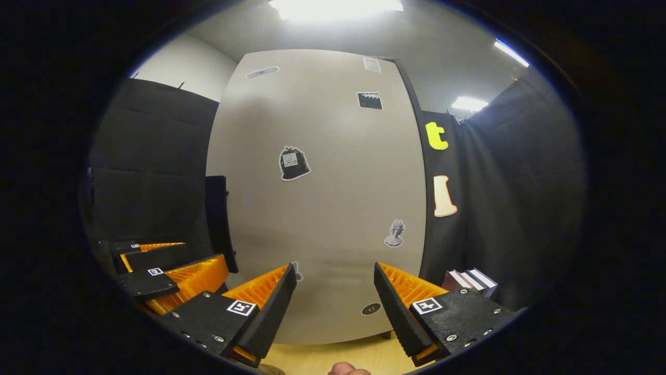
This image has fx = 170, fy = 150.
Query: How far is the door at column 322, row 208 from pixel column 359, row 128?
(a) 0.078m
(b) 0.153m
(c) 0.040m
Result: b
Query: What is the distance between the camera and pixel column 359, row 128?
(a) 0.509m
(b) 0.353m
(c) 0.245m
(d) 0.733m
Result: c
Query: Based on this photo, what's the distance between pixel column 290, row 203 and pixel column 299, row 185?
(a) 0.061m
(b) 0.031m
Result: b
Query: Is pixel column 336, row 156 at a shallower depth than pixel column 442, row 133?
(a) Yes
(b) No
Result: a
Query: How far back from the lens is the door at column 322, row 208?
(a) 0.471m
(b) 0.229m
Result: b
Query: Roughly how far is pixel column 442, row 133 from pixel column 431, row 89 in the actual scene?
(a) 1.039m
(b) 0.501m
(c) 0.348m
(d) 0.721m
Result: d
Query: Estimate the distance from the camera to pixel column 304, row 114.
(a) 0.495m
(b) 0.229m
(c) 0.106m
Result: b
